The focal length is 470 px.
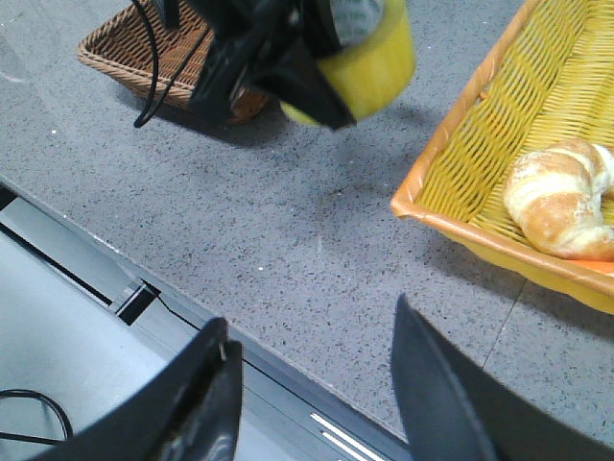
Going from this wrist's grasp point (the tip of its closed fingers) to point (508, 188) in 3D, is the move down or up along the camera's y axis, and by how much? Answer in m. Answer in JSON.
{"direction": "up", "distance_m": 0.053}

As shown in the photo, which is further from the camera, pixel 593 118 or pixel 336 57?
pixel 593 118

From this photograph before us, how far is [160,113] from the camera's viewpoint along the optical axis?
540 mm

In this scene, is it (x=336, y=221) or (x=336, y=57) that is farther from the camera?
(x=336, y=221)

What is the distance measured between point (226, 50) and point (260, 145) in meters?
0.218

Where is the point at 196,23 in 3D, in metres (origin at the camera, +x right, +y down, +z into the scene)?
(-0.142, -0.257, 0.625)

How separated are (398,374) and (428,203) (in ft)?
0.767

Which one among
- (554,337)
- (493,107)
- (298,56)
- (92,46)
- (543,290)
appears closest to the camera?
(298,56)

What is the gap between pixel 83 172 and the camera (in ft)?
1.643

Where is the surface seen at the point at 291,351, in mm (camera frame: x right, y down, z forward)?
(-9, 94, 334)

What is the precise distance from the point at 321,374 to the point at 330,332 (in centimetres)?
3.0

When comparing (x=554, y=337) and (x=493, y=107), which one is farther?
(x=493, y=107)

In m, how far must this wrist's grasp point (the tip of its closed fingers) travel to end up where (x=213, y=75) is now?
0.187

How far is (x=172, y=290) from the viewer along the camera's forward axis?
1.291 ft

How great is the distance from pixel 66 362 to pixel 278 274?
114.5 centimetres

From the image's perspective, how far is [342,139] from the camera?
45.9 centimetres

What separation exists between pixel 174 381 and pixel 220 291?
299mm

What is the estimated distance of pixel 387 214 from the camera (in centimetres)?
39.4

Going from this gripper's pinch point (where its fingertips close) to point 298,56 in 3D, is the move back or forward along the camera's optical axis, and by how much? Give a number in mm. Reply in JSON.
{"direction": "forward", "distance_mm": 146}

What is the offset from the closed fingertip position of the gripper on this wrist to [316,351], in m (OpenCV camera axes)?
(0.006, 0.061, 0.214)

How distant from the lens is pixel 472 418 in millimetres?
70

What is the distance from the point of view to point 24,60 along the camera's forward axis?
0.680 meters

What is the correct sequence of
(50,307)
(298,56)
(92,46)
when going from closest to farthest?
(298,56) < (92,46) < (50,307)

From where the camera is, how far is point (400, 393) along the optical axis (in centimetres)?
9.7

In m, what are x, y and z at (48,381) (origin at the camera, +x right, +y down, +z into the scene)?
(-0.672, 0.426, 1.254)

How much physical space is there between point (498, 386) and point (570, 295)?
256 mm

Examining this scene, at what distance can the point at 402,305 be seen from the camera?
0.112 meters
